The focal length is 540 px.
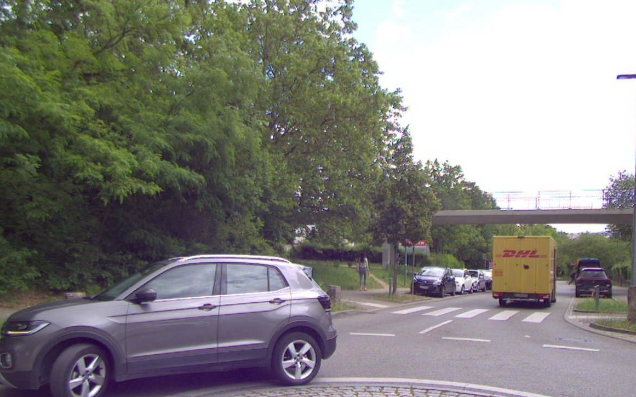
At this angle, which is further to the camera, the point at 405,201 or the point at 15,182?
the point at 405,201

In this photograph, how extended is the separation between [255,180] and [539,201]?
97.3 ft

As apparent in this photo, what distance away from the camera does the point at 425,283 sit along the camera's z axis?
1044 inches

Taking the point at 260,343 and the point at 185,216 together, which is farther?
the point at 185,216

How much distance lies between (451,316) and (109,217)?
1080cm

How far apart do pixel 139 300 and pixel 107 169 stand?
26.3 ft

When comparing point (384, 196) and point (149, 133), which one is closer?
point (149, 133)

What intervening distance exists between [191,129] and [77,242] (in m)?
4.43

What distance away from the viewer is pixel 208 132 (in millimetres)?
16041

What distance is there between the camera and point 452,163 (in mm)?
52324

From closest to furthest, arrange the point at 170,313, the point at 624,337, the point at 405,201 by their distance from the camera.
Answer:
the point at 170,313, the point at 624,337, the point at 405,201

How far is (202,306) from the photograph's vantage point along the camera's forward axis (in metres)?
6.21

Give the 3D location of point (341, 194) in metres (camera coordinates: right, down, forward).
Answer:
(1.10, -0.18, 26.19)

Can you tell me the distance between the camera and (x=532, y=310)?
17172mm

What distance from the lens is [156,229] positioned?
1749cm

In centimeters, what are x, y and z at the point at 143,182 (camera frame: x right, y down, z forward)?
(-441, -39, 1369)

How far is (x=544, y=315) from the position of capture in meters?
15.4

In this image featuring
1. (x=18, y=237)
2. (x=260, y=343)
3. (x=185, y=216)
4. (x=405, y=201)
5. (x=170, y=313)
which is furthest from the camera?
(x=405, y=201)

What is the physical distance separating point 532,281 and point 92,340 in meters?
17.7

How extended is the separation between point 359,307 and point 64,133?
30.6 ft

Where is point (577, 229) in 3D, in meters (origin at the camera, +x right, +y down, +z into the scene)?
(33.31, 3.92, 69.63)

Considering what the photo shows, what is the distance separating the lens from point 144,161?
13603 mm

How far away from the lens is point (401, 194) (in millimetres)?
23533
